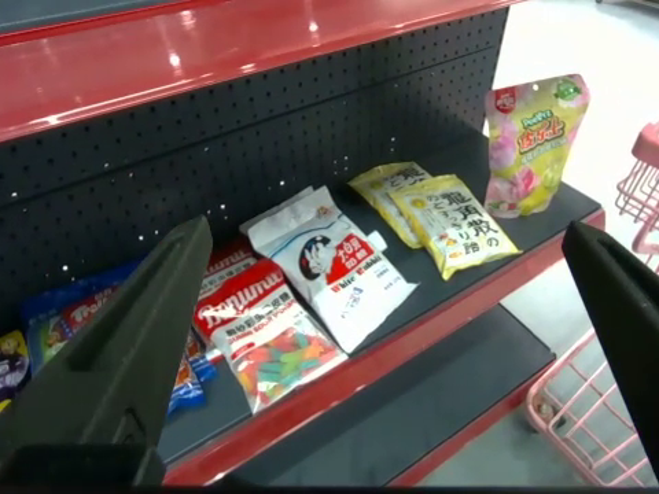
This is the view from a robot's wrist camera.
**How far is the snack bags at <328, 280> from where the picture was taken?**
57.9 cm.

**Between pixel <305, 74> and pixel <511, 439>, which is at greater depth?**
Pixel <511, 439>.

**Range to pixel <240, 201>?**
68.0 cm.

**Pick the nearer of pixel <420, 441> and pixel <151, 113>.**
Pixel <151, 113>.

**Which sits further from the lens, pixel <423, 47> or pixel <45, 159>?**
Pixel <423, 47>.

